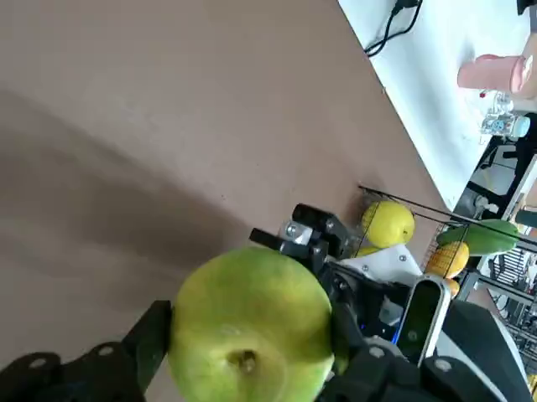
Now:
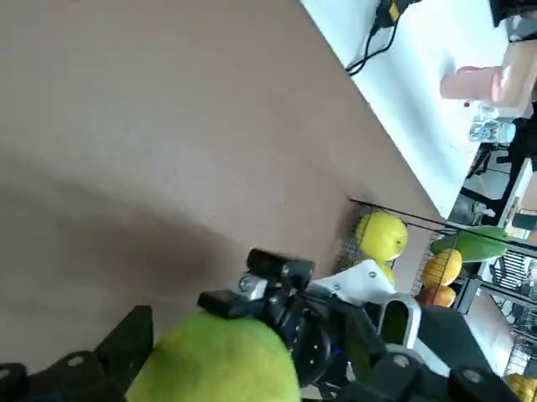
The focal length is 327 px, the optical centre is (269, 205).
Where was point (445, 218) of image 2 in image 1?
[451, 210]
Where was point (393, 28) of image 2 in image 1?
[415, 8]
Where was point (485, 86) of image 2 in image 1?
[505, 76]
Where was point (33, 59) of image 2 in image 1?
[38, 15]
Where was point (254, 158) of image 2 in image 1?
[266, 138]
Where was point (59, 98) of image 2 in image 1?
[67, 61]
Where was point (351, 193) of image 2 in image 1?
[360, 181]
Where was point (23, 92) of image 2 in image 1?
[27, 52]
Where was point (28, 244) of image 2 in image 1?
[30, 215]
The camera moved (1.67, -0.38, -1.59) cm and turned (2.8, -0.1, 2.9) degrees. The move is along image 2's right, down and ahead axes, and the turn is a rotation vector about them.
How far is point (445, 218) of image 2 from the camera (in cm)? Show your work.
In image 1: (451, 210)
Lens distortion: small
Without the rotation = (451, 210) rotated by (-2.8, 0.1, -2.9) degrees = (452, 217)
Shift in x = 452 − 445 = 7 px, too small to triangulate
Depth by eye ≈ 118.5 cm
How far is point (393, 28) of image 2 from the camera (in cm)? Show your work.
In image 1: (415, 8)
Lens distortion: small
Without the rotation = (415, 8) rotated by (-2.8, 0.1, -2.9) degrees = (402, 22)
Shift in x = 402 − 393 = 9 px, too small to triangulate
Depth by eye ≈ 73.5 cm
